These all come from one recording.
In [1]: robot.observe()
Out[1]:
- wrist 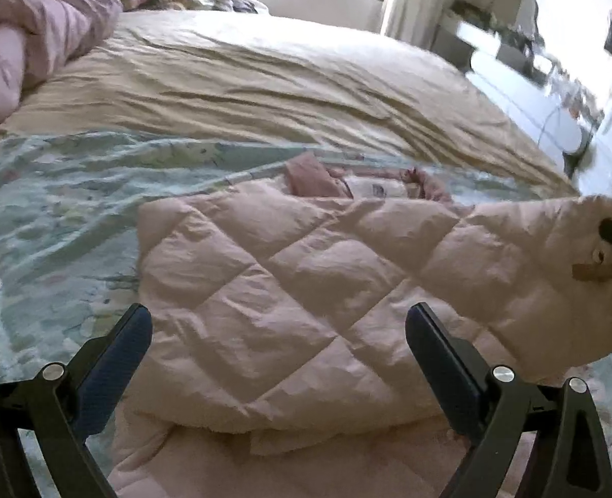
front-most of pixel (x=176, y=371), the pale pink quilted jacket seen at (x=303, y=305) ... Pixel (x=176, y=371).
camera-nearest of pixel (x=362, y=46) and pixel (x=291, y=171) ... Pixel (x=291, y=171).
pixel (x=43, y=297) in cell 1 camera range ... 23.3 centimeters.
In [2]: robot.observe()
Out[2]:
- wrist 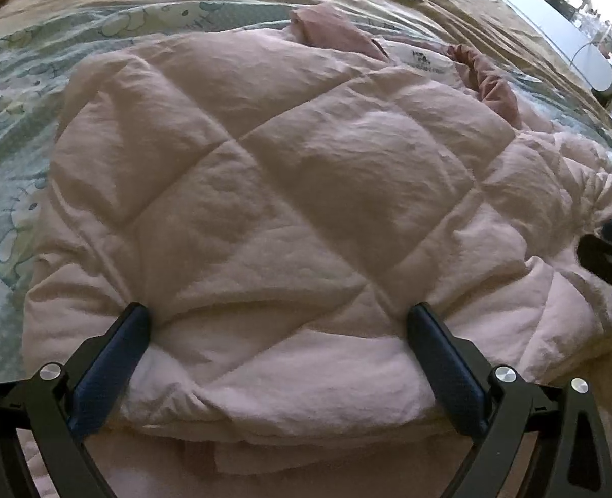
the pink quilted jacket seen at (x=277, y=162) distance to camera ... 10.8 centimeters.
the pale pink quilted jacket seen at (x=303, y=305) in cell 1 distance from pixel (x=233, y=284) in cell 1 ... 5.0 centimeters.
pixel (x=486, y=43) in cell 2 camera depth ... 35.6 centimeters.
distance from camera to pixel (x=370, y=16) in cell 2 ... 32.0 centimeters.
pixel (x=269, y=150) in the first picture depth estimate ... 43.0 centimeters.
